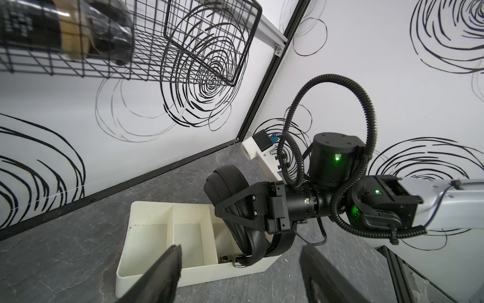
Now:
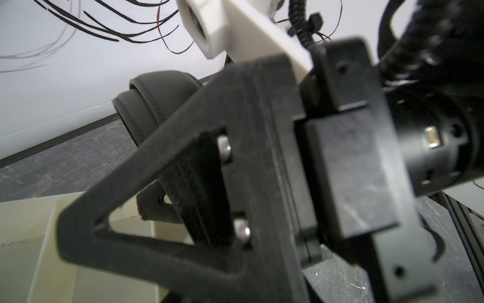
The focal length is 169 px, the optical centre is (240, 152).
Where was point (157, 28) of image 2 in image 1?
[208, 120]
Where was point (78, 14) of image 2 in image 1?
[179, 117]
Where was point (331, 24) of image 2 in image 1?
[306, 126]
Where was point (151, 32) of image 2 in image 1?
[204, 122]
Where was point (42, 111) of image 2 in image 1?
[146, 159]
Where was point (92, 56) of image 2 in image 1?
[176, 134]
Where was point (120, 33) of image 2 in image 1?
[191, 123]
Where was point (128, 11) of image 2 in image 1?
[198, 114]
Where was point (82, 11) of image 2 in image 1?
[181, 116]
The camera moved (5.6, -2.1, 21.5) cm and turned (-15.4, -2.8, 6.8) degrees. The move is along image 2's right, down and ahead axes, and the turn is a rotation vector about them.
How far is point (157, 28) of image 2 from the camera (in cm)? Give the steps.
Same point in image 1: (208, 120)
Lens distortion: small, but non-square pixels can throw off triangulation
Depth by eye ≈ 32.5 cm
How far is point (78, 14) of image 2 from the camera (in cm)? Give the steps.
Same point in image 1: (179, 117)
Lens distortion: small, but non-square pixels can throw off triangulation
Depth by eye ≈ 23.0 cm
